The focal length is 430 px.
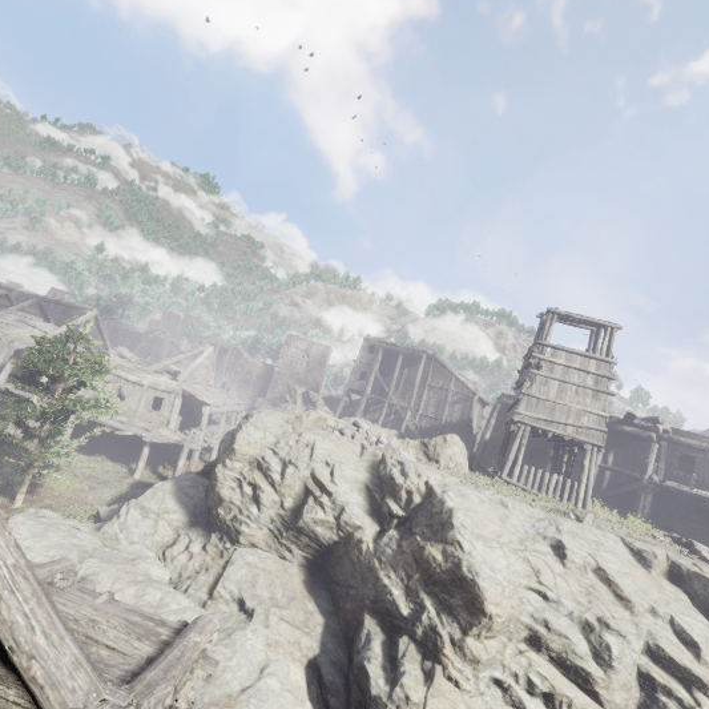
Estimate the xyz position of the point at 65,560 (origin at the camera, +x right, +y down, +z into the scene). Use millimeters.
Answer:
(-4067, 2919, 6026)

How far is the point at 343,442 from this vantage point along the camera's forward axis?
14992 mm

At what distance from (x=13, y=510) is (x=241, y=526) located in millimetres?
10572

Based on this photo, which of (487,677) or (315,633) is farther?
(315,633)

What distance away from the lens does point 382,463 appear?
13903 mm

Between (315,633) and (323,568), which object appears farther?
(323,568)

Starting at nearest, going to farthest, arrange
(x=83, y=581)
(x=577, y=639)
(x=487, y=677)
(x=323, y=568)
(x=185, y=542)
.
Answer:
(x=83, y=581)
(x=487, y=677)
(x=577, y=639)
(x=323, y=568)
(x=185, y=542)

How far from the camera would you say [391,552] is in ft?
36.6

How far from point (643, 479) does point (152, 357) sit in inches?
1929

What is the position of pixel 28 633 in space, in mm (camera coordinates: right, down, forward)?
(-2689, 2313, 3537)

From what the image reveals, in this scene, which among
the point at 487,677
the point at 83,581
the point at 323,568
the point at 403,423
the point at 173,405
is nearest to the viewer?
the point at 83,581

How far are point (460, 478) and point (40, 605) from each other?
44.3ft

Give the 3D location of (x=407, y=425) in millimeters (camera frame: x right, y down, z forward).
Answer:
(5087, 6817, 40755)

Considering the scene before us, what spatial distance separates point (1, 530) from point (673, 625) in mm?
13765

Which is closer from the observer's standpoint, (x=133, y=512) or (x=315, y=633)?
(x=315, y=633)

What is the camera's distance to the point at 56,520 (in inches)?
549

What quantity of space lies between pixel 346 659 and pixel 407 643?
2037 mm

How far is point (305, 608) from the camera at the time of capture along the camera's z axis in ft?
38.2

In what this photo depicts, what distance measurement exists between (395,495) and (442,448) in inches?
240

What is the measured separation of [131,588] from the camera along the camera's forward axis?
36.8 ft

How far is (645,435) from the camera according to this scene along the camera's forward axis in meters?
22.4

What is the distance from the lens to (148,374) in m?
27.8

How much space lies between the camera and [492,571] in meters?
9.98
